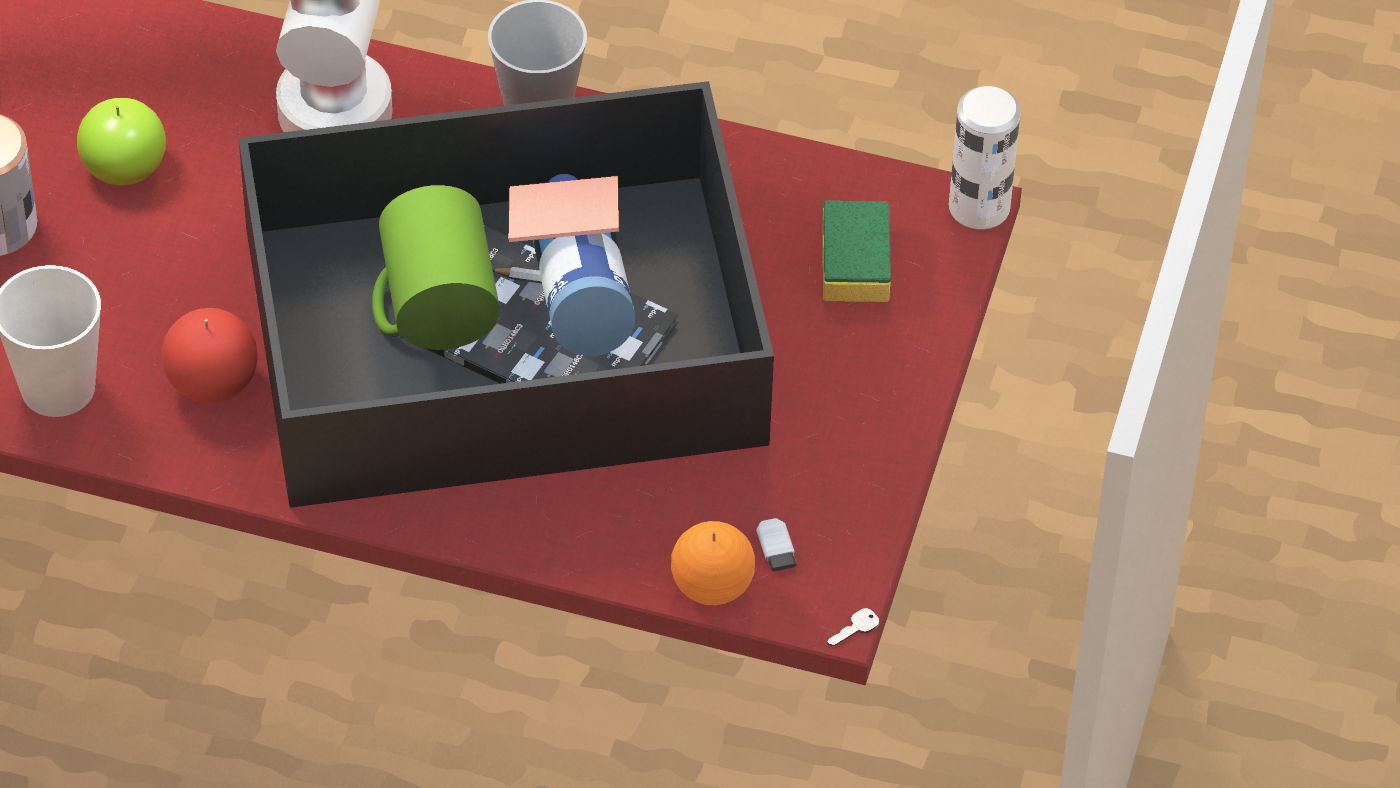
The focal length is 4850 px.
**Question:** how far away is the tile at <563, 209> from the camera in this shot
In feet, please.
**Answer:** Looks like 13.2 ft.

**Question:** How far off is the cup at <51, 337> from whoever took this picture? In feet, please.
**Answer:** About 13.2 ft from the camera.

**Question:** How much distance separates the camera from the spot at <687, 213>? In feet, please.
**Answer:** About 13.7 ft from the camera.

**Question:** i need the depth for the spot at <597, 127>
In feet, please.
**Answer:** Roughly 13.5 ft.

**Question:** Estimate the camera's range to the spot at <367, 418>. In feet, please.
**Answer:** Close to 12.8 ft.

